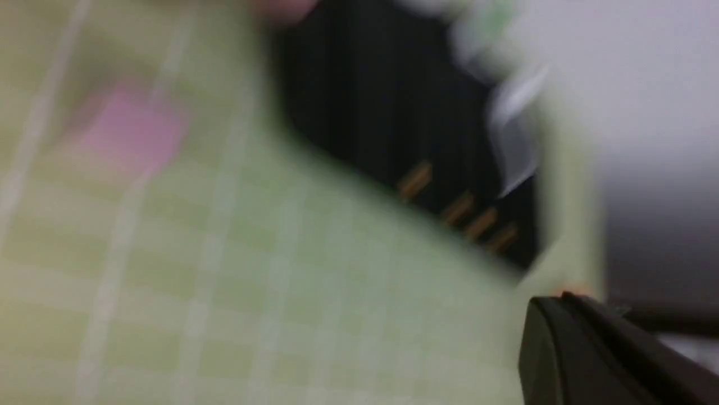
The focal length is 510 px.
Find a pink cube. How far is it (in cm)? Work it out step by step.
Location: (128, 128)
Endpoints: (79, 110), (172, 157)
Span in the image = √((172 − 79)² + (157 − 110)²) = 104 px
Physical span ≈ 4.5 cm
Depth = focal length × physical span / span in the image = 510 × 4.5 / 104 = 22.1 cm
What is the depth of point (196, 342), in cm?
27.0
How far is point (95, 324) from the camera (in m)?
0.231
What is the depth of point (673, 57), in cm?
72.2
